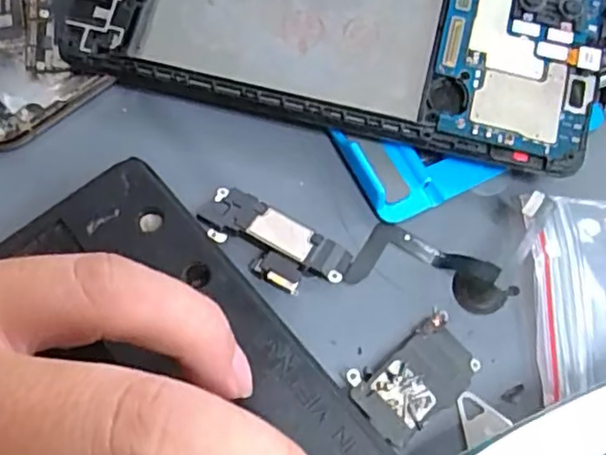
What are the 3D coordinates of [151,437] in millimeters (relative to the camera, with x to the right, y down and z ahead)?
(-24, 33, 99)

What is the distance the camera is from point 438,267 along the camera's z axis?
18.3 cm

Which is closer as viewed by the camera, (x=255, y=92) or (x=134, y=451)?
(x=134, y=451)

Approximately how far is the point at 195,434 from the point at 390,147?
0.374ft

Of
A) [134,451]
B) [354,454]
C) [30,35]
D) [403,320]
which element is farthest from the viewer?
[30,35]

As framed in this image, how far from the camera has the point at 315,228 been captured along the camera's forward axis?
18.3 cm

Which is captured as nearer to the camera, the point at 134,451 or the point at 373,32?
the point at 134,451

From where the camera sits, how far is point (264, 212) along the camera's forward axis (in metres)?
0.182

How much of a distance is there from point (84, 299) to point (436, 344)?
0.096 meters

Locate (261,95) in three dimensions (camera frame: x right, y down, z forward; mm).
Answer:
(-12, -39, 184)

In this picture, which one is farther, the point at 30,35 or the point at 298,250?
the point at 30,35

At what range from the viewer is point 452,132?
182 mm

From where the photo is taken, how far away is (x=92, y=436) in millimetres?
99

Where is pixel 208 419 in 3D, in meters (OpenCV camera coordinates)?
(-0.016, 0.032, 0.106)

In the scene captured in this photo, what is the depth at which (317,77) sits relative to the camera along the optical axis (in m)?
0.186

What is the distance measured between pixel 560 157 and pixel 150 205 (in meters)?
0.116

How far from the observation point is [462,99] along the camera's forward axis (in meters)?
0.184

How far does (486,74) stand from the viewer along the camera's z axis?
0.183 meters

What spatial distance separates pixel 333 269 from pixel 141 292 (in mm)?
67

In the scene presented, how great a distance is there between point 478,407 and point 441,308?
0.092 ft

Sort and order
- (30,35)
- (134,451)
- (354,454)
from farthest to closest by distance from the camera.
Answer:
(30,35)
(354,454)
(134,451)

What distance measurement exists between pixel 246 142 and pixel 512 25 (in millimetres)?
87

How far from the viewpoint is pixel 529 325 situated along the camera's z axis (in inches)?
6.99
